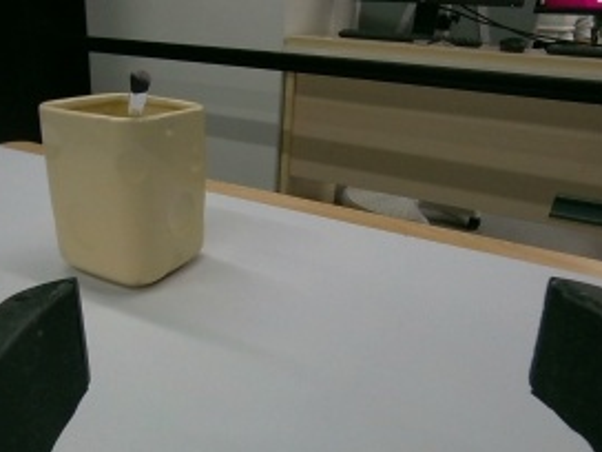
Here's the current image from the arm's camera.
the move from the cup at (125, 160) to the makeup brush at (138, 76) in camera left/right, up/down, forward/back?
1: 0.013 m right, 0.039 m down, 0.023 m back
2: 0.013 m right, 0.039 m up, 0.023 m back
=> 2
Is the cup narrow enough to fit between gripper fingers opened all the way to 0.16 m?
1: Yes
2: No
=> 1
